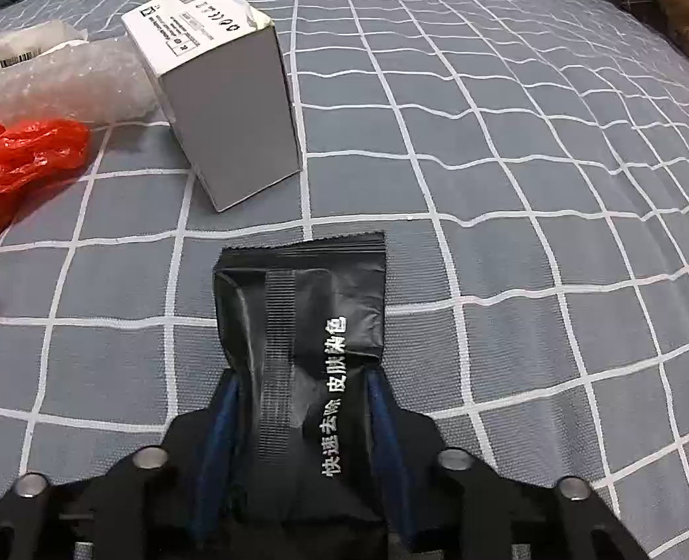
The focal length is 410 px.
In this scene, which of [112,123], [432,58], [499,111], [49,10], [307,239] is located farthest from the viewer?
[49,10]

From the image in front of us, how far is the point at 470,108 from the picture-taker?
0.684ft

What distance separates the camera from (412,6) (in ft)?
1.055

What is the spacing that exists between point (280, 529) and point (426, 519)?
4.5 cm

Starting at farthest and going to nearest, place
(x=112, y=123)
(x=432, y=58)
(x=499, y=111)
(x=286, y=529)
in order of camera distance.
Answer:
(x=432, y=58)
(x=499, y=111)
(x=112, y=123)
(x=286, y=529)

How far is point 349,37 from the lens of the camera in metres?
0.257

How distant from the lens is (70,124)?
14.8 cm

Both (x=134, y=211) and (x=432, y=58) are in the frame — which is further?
(x=432, y=58)

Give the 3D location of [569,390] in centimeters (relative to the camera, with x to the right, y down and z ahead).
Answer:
(7.9, 3.8, 12.4)

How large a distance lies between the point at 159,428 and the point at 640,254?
0.703 ft

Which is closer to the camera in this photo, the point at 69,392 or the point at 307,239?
the point at 69,392

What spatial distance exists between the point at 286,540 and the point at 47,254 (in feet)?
0.476

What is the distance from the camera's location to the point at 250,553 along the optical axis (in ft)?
0.279

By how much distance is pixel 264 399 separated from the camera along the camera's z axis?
109 mm

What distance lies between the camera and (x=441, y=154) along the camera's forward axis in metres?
0.183

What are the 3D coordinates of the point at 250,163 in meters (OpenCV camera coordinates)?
(-0.035, -0.044, 0.147)

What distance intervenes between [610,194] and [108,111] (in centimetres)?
25.2

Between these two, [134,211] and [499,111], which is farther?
[499,111]

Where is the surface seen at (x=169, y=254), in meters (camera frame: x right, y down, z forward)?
(-0.065, -0.010, 0.142)

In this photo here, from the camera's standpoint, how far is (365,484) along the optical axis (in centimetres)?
9.7

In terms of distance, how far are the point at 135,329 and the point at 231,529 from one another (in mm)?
73

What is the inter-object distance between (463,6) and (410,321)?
1.221 feet

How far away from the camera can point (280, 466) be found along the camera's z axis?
0.324ft
